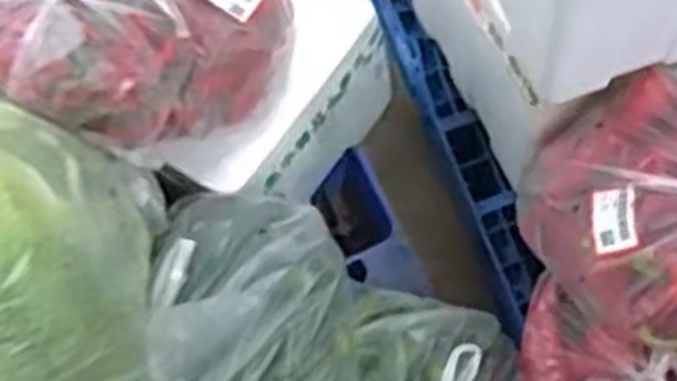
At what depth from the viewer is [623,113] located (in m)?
0.983

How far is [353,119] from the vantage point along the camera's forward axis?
4.285 feet

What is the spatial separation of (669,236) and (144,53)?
0.531m

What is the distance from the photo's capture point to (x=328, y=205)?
1466mm

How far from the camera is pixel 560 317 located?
3.726 ft

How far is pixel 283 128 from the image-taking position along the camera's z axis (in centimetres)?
115.6

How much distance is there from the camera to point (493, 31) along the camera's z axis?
3.503 ft

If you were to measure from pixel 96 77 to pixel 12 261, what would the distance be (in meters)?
0.229

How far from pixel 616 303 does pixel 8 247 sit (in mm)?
580

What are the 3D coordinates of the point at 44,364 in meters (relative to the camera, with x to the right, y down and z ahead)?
(-0.226, 0.135, 0.800)

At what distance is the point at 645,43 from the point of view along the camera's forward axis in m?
0.926

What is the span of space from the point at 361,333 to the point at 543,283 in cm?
23.1

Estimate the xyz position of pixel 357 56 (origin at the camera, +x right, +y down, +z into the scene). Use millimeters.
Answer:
(25, -161, 1209)

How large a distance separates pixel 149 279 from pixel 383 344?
0.261 m

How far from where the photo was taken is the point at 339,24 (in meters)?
1.180

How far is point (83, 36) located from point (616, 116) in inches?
20.45

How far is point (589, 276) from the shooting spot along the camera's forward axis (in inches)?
39.28

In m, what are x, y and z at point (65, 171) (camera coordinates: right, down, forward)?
(-0.239, -0.017, 0.909)
